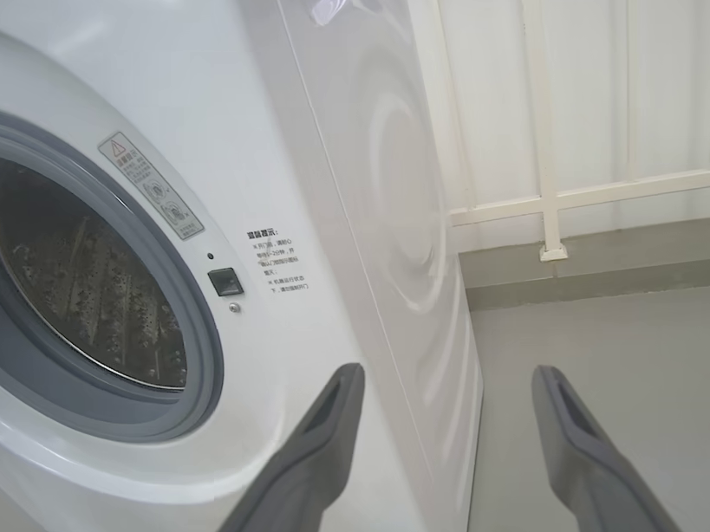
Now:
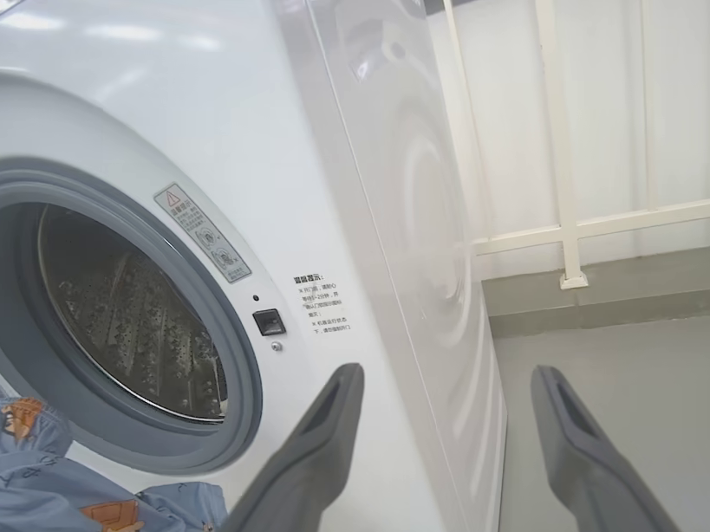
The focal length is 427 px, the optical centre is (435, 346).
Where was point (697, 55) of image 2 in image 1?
[682, 21]
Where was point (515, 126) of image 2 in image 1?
[496, 92]
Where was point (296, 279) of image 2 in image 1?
[249, 234]
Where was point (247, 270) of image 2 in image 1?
[199, 226]
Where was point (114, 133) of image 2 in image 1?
[53, 76]
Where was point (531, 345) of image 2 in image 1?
[510, 317]
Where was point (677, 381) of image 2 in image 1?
[651, 353]
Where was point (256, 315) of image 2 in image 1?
[211, 275]
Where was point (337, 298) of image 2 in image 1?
[293, 255]
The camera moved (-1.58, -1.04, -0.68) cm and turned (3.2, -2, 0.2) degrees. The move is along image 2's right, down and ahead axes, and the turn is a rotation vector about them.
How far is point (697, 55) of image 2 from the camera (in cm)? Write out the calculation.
Match in image 1: (682, 21)
Lens distortion: too large to triangulate
Depth ≈ 91.1 cm
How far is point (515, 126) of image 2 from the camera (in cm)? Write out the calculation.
Match in image 1: (496, 92)
Lens distortion: small
Without the rotation = (496, 92) rotated by (-3.2, 2, -0.2) degrees = (508, 122)
Disparity in x = 508 - 515 = -7 px, too small to triangulate
Depth ≈ 104.9 cm
